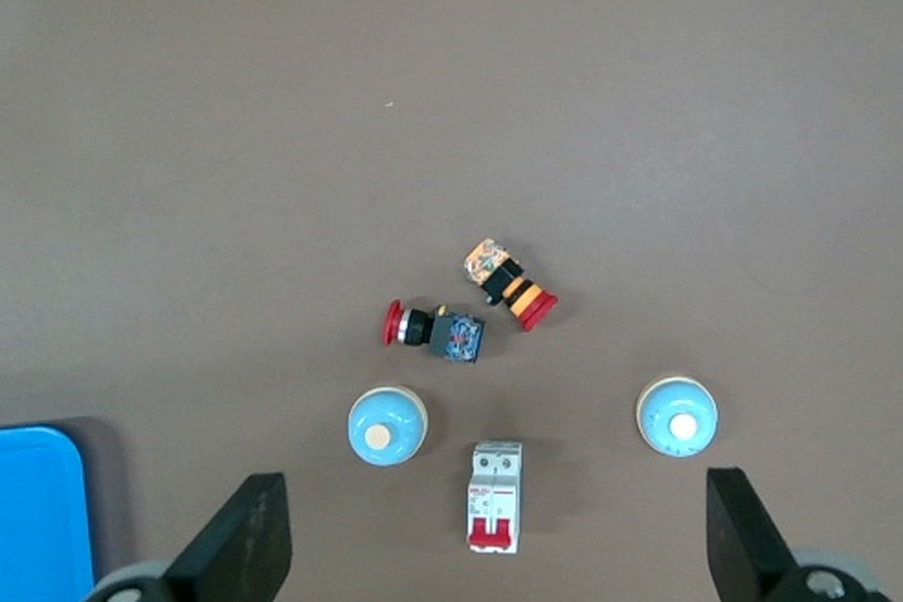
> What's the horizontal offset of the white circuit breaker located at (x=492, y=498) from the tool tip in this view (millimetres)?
Roughly 24 mm to the left for the white circuit breaker located at (x=492, y=498).
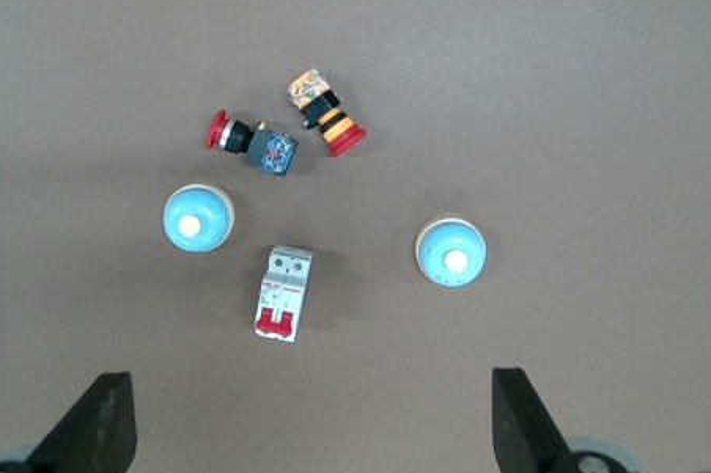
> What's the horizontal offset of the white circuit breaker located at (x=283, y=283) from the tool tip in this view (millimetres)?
Roughly 45 mm to the left for the white circuit breaker located at (x=283, y=283).
